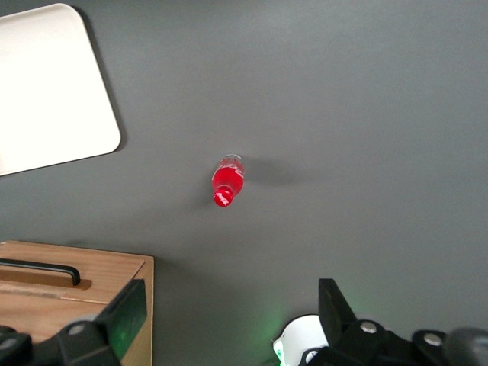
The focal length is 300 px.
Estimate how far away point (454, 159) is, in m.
0.581
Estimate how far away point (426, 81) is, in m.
0.539
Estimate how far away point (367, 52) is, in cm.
52.5
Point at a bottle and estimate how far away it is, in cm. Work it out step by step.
Position in the image: (227, 179)
Opposite edges: (212, 179), (242, 182)
Size in the image = sqrt((242 - 212)^2 + (182 - 179)^2) = 30 px
Actual size ≈ 5.0 cm
Distance from the camera = focal length * actual size / size in the image = 300 * 5.0 / 30 = 50.0 cm
